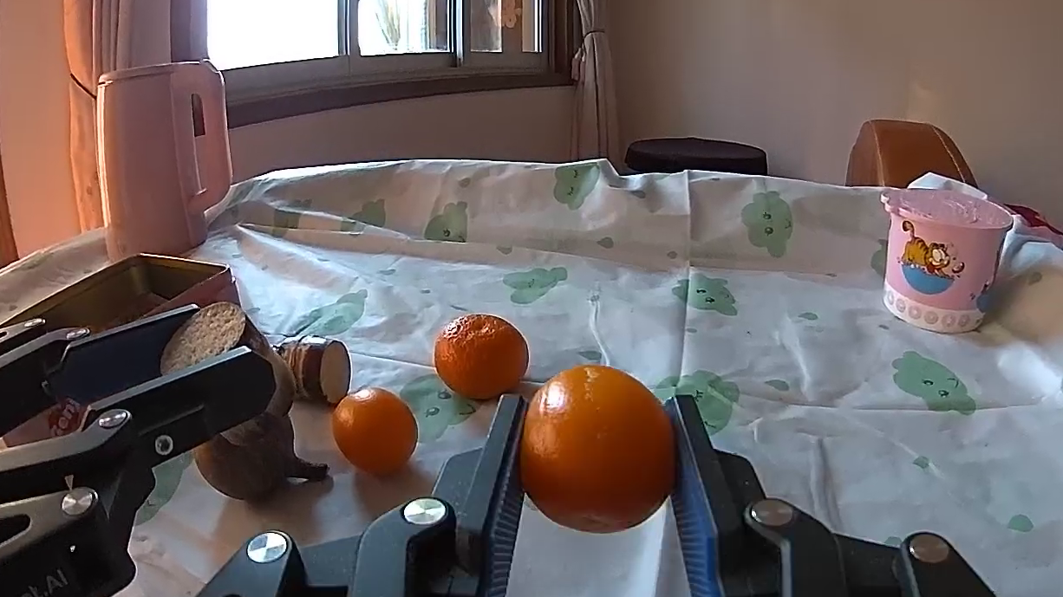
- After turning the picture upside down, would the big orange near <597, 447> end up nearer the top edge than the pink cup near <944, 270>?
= yes
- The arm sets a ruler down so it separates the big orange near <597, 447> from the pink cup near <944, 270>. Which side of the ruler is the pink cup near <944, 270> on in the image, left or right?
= right
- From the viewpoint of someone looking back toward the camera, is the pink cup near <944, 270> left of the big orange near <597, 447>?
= yes
